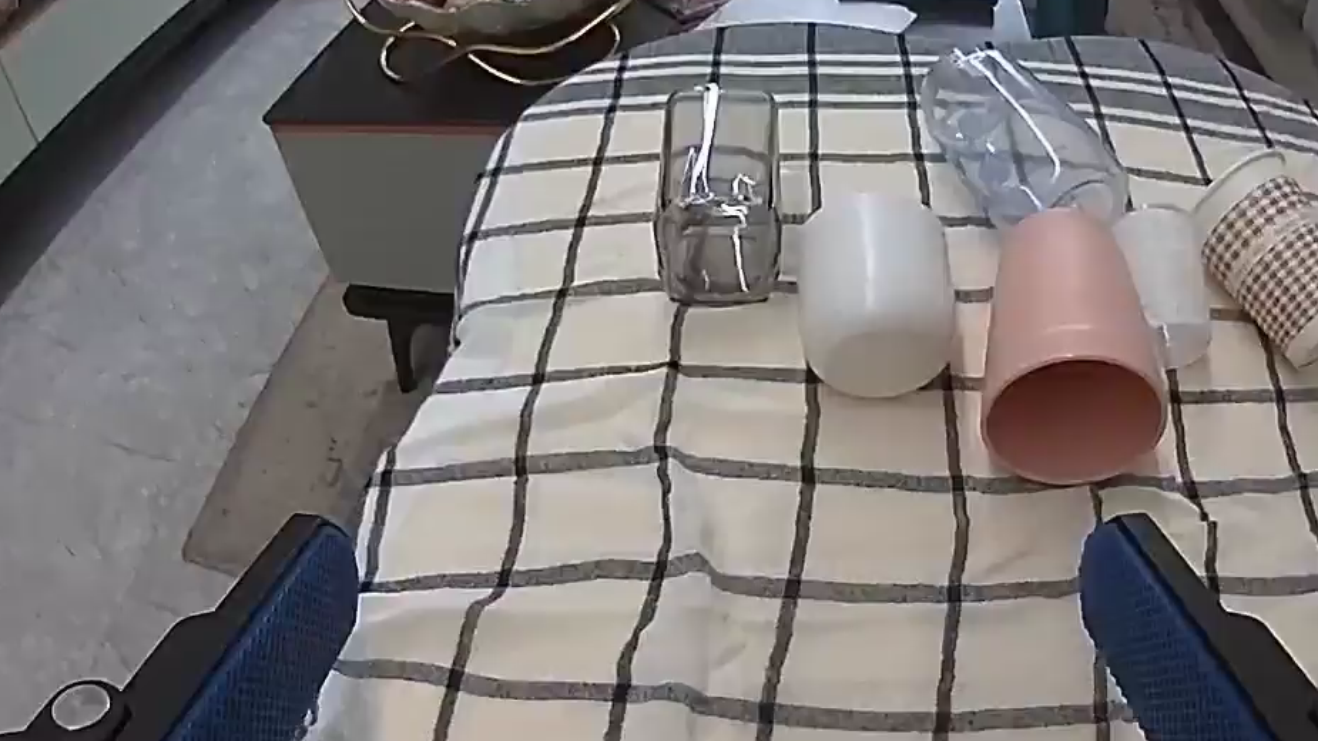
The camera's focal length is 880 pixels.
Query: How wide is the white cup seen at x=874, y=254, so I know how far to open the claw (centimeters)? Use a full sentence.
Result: The white cup seen at x=874, y=254 is roughly 6.2 cm across.
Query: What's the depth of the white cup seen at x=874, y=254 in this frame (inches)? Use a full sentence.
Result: The white cup seen at x=874, y=254 is at a depth of 13.8 in.
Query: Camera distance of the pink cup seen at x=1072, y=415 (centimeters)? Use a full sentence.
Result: Measured from the camera, the pink cup seen at x=1072, y=415 is 33.3 cm away.
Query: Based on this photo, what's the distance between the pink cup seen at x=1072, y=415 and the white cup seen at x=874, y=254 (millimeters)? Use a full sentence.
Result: A straight line from the pink cup seen at x=1072, y=415 to the white cup seen at x=874, y=254 would be 105 mm long.
